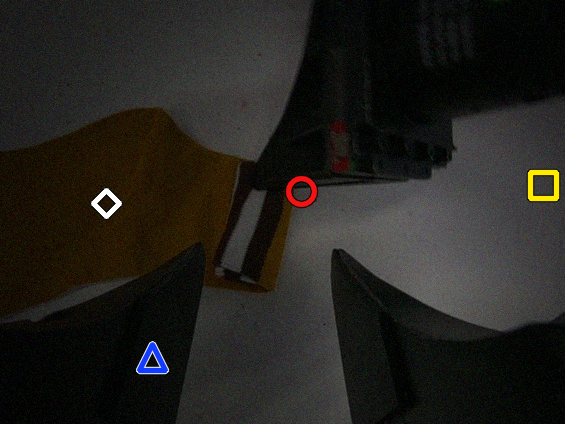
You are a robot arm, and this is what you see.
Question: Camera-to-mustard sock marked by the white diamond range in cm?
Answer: 19.2 cm, roughly.

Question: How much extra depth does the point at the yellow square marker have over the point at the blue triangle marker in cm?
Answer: Roughly 24.2 cm.

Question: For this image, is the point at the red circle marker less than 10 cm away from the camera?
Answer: No.

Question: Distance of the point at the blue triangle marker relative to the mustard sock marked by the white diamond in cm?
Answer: Around 12.7 cm.

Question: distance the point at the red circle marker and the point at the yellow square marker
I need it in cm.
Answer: 25.9 cm or so.

